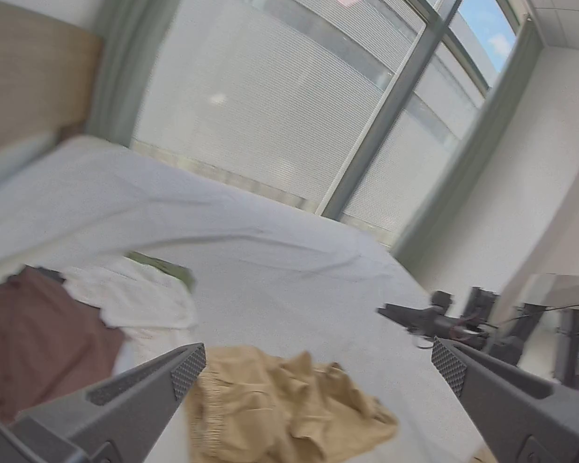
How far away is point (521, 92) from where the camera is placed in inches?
55.23

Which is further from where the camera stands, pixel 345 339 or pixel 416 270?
pixel 416 270

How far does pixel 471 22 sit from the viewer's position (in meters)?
1.163

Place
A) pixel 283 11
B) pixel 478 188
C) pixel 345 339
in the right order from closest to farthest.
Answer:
1. pixel 345 339
2. pixel 283 11
3. pixel 478 188

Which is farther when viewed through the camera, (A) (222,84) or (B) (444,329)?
(A) (222,84)

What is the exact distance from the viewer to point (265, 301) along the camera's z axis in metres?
0.660

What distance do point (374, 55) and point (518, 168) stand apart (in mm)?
1510

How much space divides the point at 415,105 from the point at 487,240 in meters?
1.253

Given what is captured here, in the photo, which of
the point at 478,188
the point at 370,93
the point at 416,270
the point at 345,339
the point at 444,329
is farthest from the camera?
the point at 416,270

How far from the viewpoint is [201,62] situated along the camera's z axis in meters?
1.087

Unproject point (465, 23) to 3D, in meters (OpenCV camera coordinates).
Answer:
(1.293, -1.581, 1.169)

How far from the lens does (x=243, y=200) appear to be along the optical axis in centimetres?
121.1

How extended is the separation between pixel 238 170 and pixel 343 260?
2.717ft

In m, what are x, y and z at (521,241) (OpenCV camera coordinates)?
(1.803, 0.096, 1.404)

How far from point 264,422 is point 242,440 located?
4.4cm

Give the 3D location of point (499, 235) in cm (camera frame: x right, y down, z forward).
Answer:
(170.0, 4.3, 155.6)

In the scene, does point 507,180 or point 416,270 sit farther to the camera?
point 416,270

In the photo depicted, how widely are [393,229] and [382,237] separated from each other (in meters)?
0.124

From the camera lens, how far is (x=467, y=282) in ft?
5.588

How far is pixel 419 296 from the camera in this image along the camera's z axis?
3.888ft

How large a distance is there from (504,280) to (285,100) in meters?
2.085

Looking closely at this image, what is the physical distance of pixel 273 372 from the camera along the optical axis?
406 mm

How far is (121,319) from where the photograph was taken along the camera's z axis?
0.373 m
